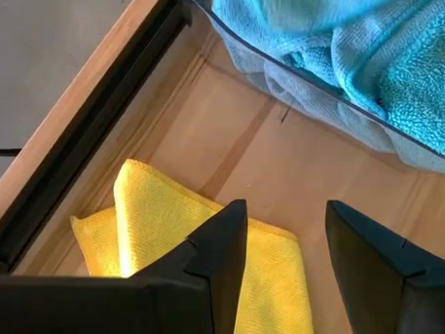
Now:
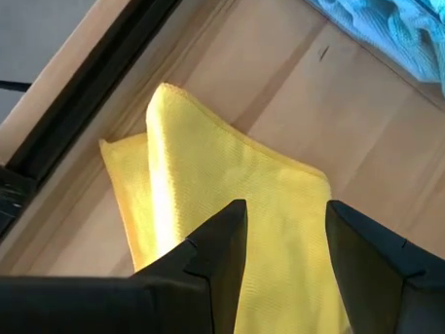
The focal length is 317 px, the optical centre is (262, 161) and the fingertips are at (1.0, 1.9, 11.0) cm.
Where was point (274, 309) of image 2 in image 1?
out of view
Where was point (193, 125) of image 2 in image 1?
[157, 197]
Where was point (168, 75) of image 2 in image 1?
[134, 152]
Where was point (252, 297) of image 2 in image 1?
out of view
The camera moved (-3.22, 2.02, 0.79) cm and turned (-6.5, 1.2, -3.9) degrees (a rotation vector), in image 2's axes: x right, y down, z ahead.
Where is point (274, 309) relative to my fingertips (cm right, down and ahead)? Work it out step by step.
In image 1: out of view, so can't triangulate
Estimated depth ≈ 21.6 cm
Right of the camera = (x - centre x) * depth / focal length = (274 - 262) * 21.6 / 317 = 0.8 cm
Down from the camera = (y - centre y) * depth / focal length = (309 - 161) * 21.6 / 317 = 10.1 cm
From the fingertips = (right, down, depth) - fingertips = (0.8, 10.1, 21.6) - (1.0, 1.9, 11.0) = (-0.2, 8.2, 10.6) cm
Would the fingertips close on that exact spot? no
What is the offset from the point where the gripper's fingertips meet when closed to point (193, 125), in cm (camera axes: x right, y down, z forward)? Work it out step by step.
In image 1: (157, 197)
Lens distortion: small
Corrected for the turn = (157, 197) rotated by (6.5, -1.2, 3.9) degrees = (149, 154)
Shift in x = 149 - 193 = -44 px
Pixels from centre = 149 - 262 = -113 px
Depth = (focal length * move right - pixels from centre * move ahead) / shift = (317 * (-3.22) - (-113) * 0.79) / (-44) = (-1020.74 - (-89.27)) / (-44) = -931.47 / (-44) = 21.2 cm
Right of the camera = (x - centre x) * depth / focal length = (193 - 262) * 21.2 / 317 = -4.6 cm
Down from the camera = (y - centre y) * depth / focal length = (125 - 161) * 21.2 / 317 = -2.4 cm
From the fingertips = (right, down, depth) - fingertips = (-4.6, -2.4, 21.2) - (1.0, 1.9, 11.0) = (-5.6, -4.3, 10.2) cm
Would the fingertips close on that exact spot? no
